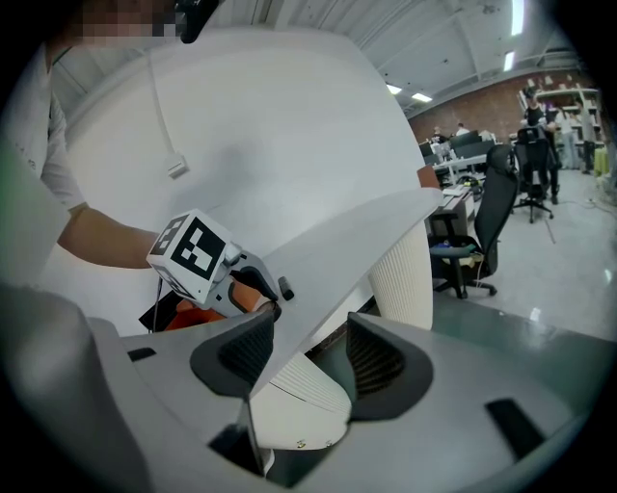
Give me the depth of the spot at (218, 259).
1. 0.112 m
2. 0.075 m
3. 0.251 m
4. 0.167 m
Answer: 4
Give me the depth of the spot at (223, 125).
1. 0.820 m
2. 1.975 m
3. 0.528 m
4. 1.273 m
Answer: 3
Give me the depth of the spot at (284, 236).
1. 0.487 m
2. 0.707 m
Answer: 2
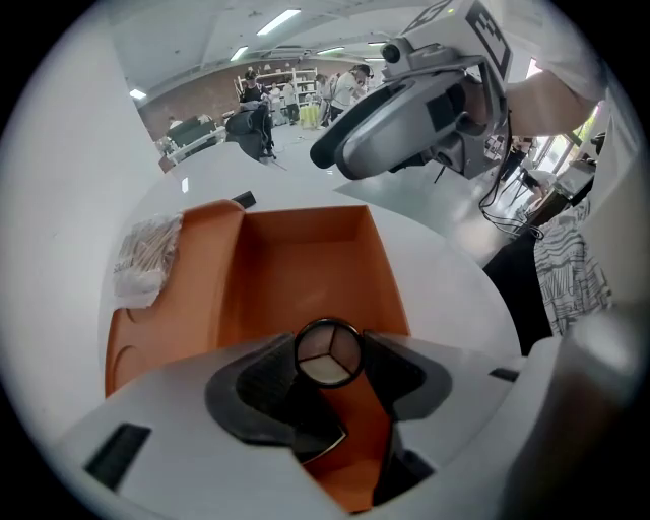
Give me the depth of the spot at (306, 307).
1. 0.032 m
2. 0.068 m
3. 0.144 m
Answer: 3
Give me the depth of the spot at (427, 196).
1. 2.507 m
2. 1.520 m
Answer: 2
Give me the depth of the spot at (431, 191).
1. 1.577 m
2. 0.788 m
3. 3.157 m
4. 0.394 m
Answer: 1
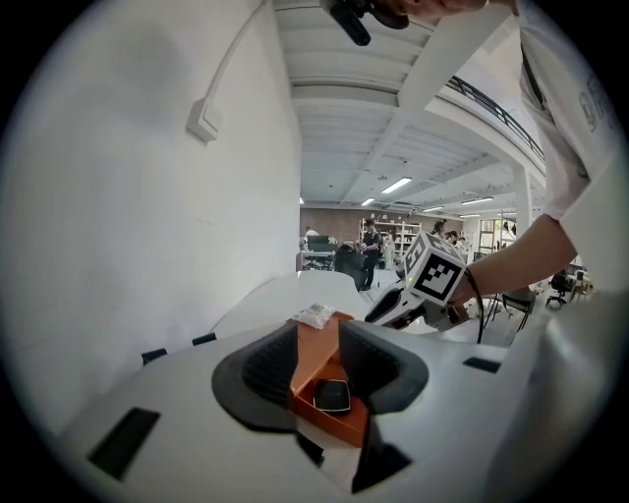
Give me the depth of the spot at (414, 147).
1. 8.864 m
2. 1.924 m
3. 4.130 m
Answer: 2
Give me the depth of the spot at (409, 238).
1. 2.368 m
2. 3.884 m
3. 1.444 m
Answer: 2
Give me the depth of the spot at (377, 204).
1. 1.401 m
2. 2.397 m
3. 4.099 m
Answer: 3
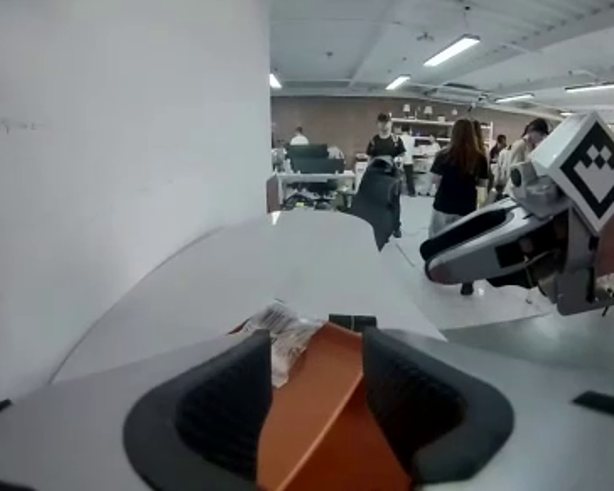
Give me the depth of the spot at (383, 253).
1. 2.869 m
2. 1.947 m
Answer: 1
Give me the depth of the spot at (366, 113).
1. 1.314 m
2. 0.780 m
3. 2.212 m
4. 3.725 m
Answer: 4
Give me the depth of the spot at (135, 147).
1. 0.846 m
2. 0.212 m
3. 0.423 m
4. 1.689 m
Answer: 3
